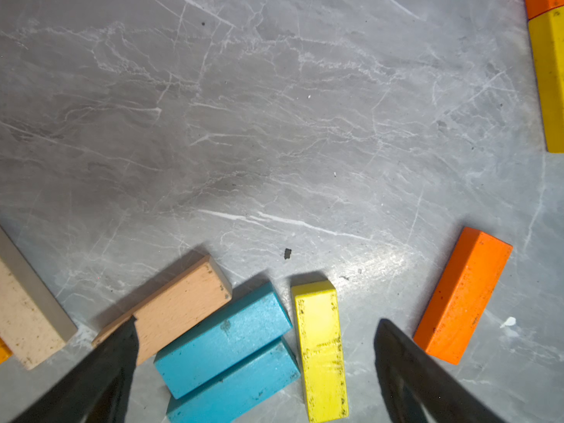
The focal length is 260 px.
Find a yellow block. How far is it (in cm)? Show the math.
Pixel: (321, 348)
Edges: (300, 354), (342, 349)
Apparent size = √((342 − 300)² + (354 − 349)²) = 42 px
Physical size ≈ 2.9 cm
Distance from the camera = focal length × physical size / apparent size = 260 × 2.9 / 42 = 18.0 cm
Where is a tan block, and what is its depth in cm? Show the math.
Pixel: (176, 305)
Edges: (148, 296), (178, 337)
Apparent size = √((178 − 148)² + (337 − 296)²) = 51 px
Physical size ≈ 3.1 cm
Distance from the camera = focal length × physical size / apparent size = 260 × 3.1 / 51 = 15.8 cm
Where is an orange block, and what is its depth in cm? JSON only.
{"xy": [463, 295], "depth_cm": 18.2}
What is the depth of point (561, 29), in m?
0.17
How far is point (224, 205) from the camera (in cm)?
17.6
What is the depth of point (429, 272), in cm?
19.4
